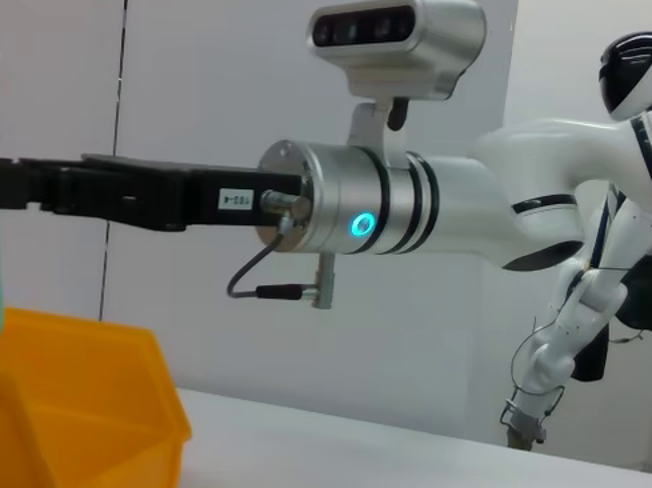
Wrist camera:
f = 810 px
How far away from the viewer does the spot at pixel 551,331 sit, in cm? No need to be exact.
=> 184
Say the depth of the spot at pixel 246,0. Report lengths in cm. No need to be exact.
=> 84
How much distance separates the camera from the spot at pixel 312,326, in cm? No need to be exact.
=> 84
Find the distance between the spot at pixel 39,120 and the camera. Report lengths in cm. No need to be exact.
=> 86
